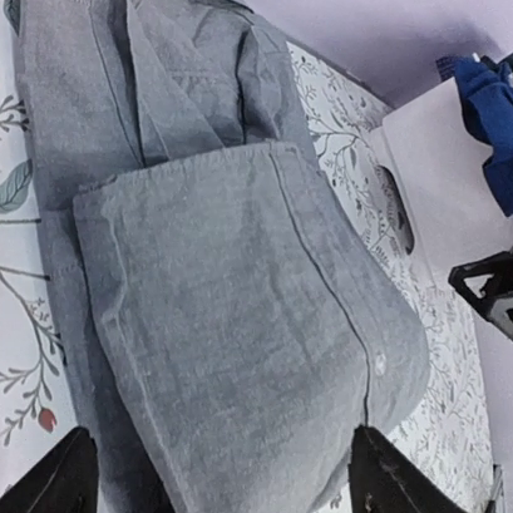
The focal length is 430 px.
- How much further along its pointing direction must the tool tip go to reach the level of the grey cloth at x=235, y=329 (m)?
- Approximately 0.09 m.
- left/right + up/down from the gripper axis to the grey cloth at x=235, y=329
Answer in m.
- 0.01 m right, then 0.04 m down.
